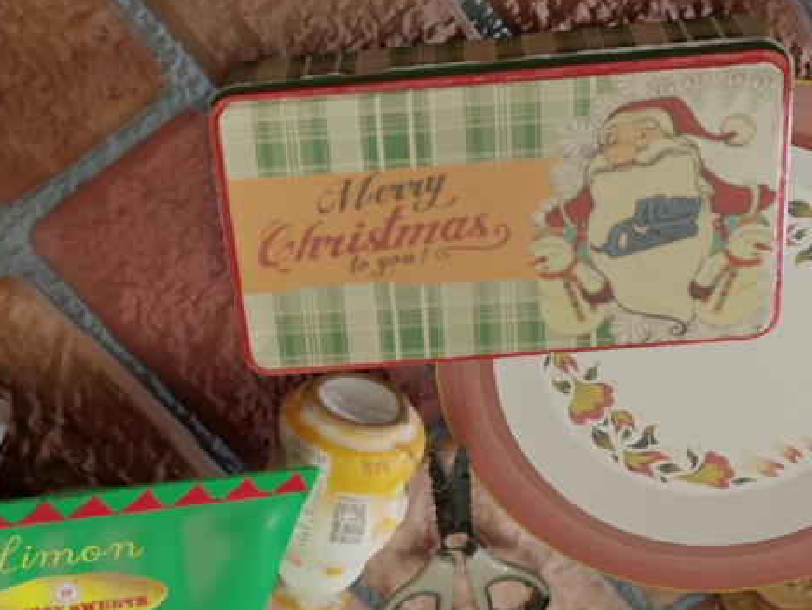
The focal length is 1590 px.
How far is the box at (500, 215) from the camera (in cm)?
58.5
